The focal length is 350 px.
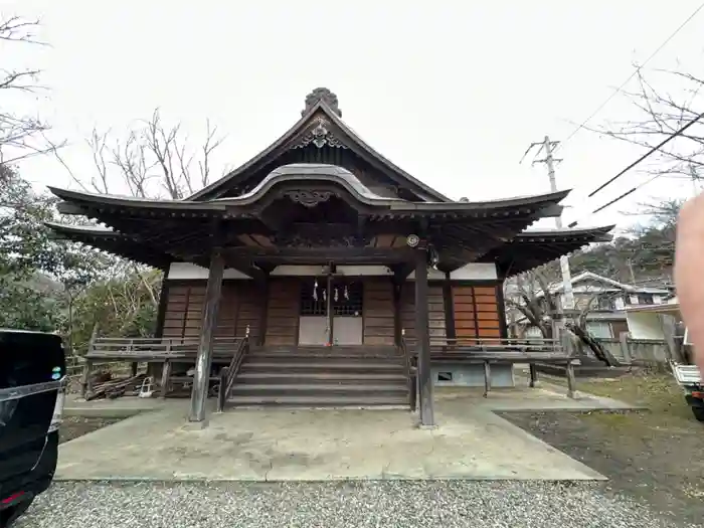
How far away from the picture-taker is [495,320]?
9883 mm

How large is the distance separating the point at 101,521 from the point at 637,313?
21205 mm

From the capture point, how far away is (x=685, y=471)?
420 centimetres

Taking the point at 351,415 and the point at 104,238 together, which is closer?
the point at 351,415

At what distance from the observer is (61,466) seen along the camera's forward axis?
4156 mm

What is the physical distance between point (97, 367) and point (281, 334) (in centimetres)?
889

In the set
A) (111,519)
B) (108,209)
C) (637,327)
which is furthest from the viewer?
(637,327)

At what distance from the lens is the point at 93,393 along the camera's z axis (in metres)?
8.42

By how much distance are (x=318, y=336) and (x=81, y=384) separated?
20.0 ft

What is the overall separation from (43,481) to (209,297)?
363cm

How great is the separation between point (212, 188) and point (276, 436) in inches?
220

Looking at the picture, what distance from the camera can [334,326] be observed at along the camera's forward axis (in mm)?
9703

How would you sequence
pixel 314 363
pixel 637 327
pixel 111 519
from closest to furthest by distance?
1. pixel 111 519
2. pixel 314 363
3. pixel 637 327

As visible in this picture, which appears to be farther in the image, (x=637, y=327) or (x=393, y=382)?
(x=637, y=327)

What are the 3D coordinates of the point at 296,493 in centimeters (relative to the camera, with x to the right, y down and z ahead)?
(-56, 232, 355)

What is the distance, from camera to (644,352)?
14.7 metres

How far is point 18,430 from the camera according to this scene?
254cm

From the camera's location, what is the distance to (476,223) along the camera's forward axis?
5.88 m

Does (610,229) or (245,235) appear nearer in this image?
(245,235)

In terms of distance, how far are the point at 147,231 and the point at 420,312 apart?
4.96 metres

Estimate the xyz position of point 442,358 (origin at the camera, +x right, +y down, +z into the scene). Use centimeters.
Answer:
(234, 246, 912)

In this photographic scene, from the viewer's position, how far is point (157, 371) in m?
9.62

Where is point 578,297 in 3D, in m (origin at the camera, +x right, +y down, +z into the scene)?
(16.27, 2.38, 25.17)
